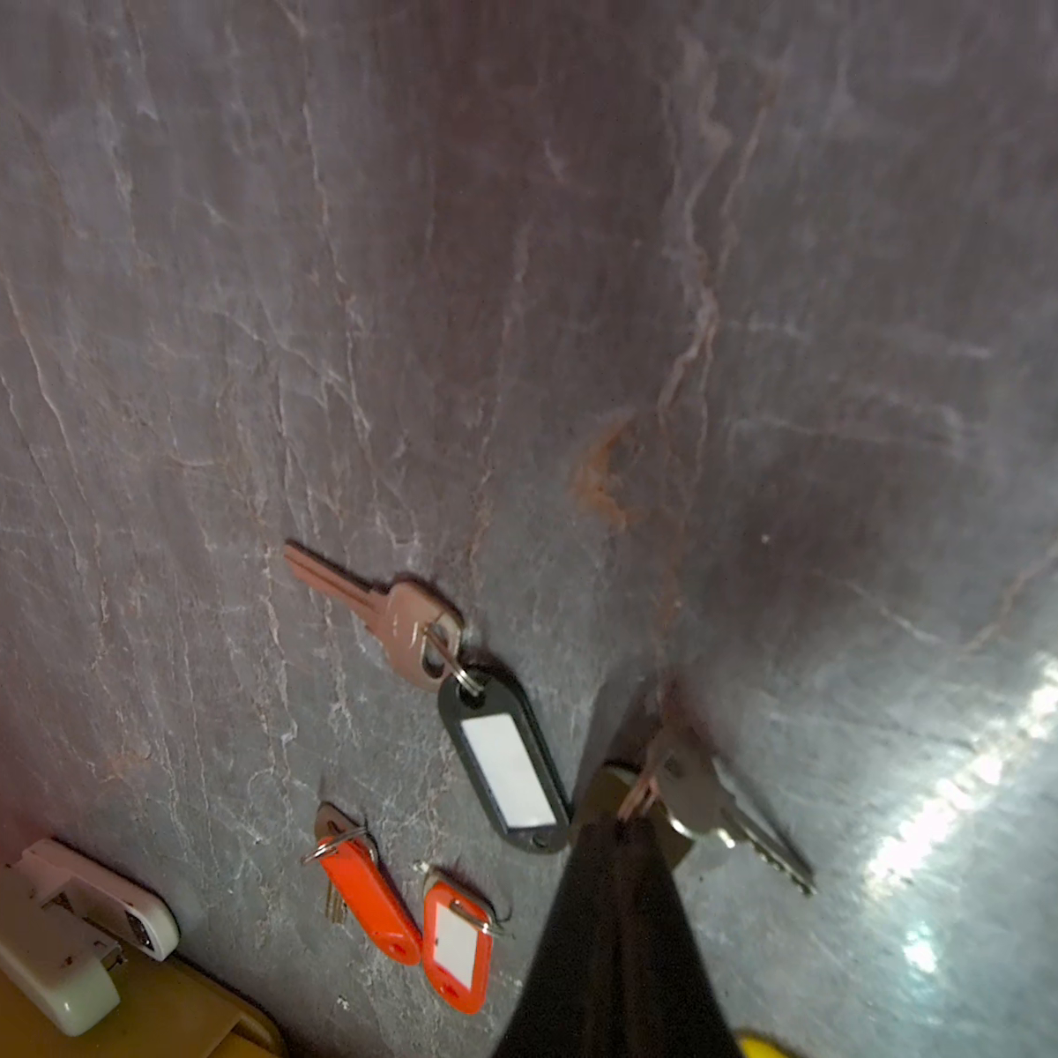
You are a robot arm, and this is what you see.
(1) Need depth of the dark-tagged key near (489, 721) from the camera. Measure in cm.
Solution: 13.2
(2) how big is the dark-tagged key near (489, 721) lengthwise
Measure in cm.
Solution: 4.8
